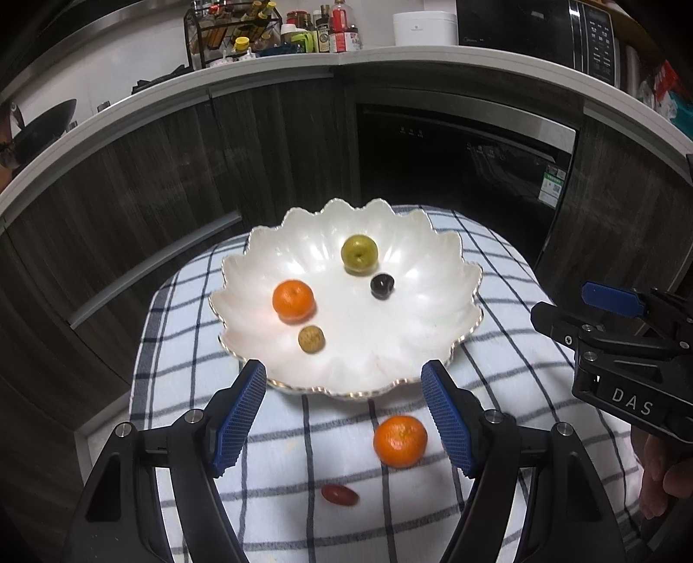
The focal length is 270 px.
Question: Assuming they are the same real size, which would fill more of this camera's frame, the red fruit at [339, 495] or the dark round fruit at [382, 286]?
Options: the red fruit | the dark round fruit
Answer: the red fruit

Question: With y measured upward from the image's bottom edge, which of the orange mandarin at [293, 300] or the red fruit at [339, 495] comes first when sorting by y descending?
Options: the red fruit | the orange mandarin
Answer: the orange mandarin

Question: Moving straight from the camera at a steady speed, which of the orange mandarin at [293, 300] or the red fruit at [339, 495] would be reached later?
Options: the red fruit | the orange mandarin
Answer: the orange mandarin

